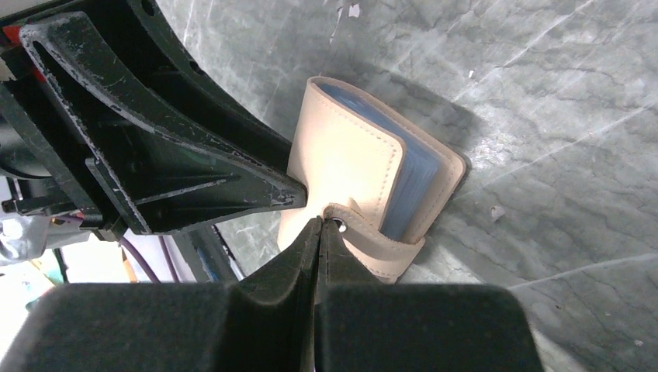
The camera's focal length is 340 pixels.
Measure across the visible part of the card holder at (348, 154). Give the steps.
Real size ≈ 8.0 cm
Opposite edges: (289, 158), (443, 206)
Apparent size = √((443 - 289)² + (206 - 158)²) = 161 px
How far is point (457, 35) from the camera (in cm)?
12.6
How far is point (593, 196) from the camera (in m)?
0.105
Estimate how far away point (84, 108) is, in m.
0.127
